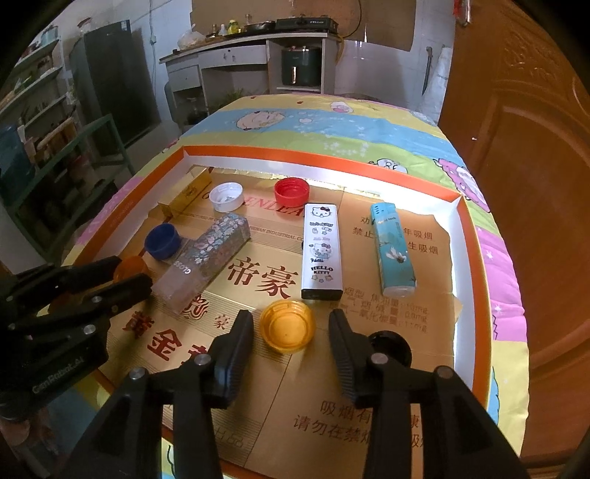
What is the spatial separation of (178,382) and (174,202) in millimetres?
167

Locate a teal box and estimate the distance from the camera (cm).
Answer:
[393,251], 14.6 cm

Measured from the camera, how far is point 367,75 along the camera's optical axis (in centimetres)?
119.0

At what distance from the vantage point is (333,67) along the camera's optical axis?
1.08m

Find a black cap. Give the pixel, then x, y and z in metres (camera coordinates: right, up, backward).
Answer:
(391, 345), at (0.054, -0.049, -0.110)

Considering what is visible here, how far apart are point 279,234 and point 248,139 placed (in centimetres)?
19.8

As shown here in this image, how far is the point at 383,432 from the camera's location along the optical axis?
1.76 inches

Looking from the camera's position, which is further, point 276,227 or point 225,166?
point 225,166

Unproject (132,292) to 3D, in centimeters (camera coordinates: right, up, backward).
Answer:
(-10.4, -2.3, -11.9)

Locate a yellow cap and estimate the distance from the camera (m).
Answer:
(288,328), 0.121 m

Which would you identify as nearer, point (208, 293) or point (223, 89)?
point (208, 293)

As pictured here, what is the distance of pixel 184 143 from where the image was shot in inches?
12.20

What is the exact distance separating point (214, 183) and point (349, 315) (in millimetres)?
183

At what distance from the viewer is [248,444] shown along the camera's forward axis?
0.264ft

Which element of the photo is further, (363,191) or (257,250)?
(363,191)

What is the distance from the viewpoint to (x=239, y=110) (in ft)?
1.30

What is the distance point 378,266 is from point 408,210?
74 mm

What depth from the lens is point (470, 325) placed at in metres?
0.11

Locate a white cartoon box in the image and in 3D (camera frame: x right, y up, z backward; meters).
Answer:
[322,251], at (0.019, 0.004, -0.147)

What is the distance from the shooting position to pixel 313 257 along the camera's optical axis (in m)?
0.14

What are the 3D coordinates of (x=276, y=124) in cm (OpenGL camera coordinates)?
(-2.8, 21.4, -31.9)
